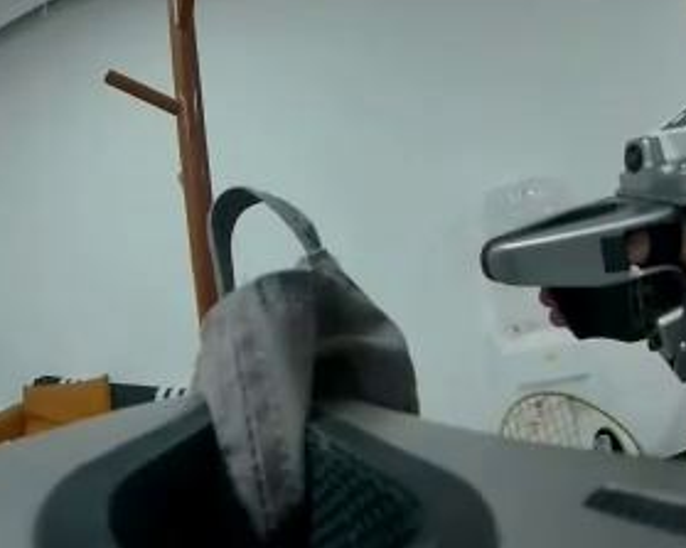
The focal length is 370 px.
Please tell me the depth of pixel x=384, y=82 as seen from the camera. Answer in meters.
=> ~1.321 meters.
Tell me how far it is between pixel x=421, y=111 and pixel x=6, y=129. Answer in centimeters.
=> ~215.6 centimeters.
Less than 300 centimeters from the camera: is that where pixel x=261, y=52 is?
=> Yes.
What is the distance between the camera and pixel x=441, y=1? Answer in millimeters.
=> ~1278 millimeters.
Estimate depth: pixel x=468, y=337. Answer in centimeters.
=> ~138.4 centimeters.
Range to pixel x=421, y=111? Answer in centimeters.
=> ~132.7 centimeters.
